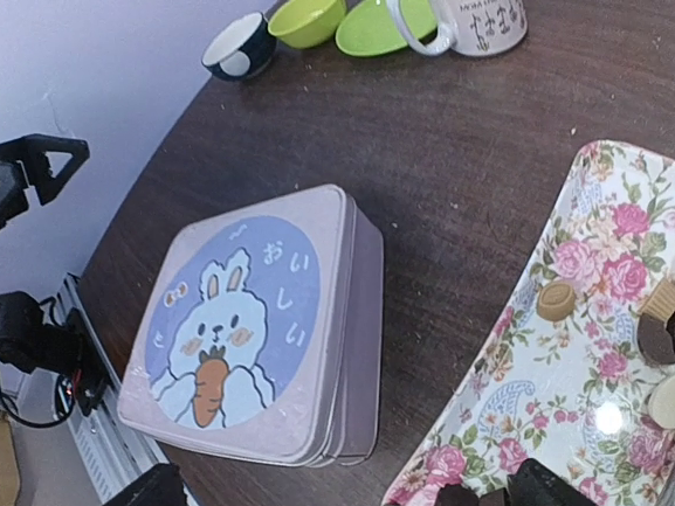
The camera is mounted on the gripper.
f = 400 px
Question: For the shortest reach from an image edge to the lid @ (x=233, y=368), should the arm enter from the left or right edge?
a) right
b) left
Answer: b

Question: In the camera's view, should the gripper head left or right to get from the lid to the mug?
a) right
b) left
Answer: a

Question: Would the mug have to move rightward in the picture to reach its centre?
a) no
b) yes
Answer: a

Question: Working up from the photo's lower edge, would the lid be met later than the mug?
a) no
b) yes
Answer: a

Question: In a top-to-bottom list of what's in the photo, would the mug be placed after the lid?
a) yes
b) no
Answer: b

